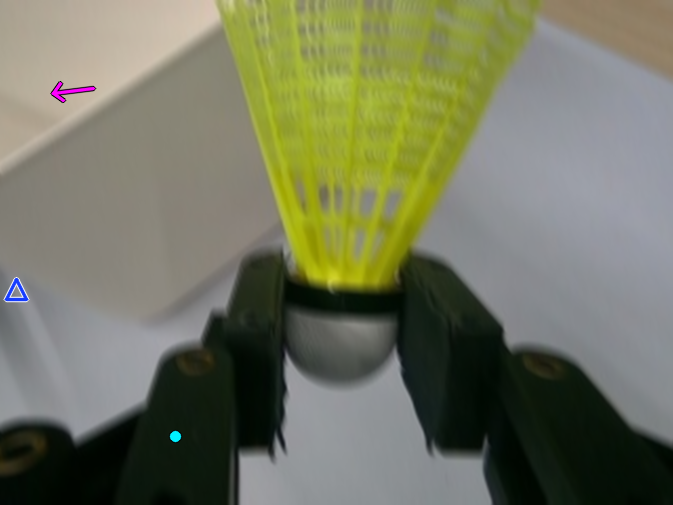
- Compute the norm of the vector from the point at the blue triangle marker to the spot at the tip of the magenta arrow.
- approximately 13.4 cm
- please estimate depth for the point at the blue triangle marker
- approximately 28.6 cm
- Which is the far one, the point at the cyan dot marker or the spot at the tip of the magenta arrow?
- the spot at the tip of the magenta arrow
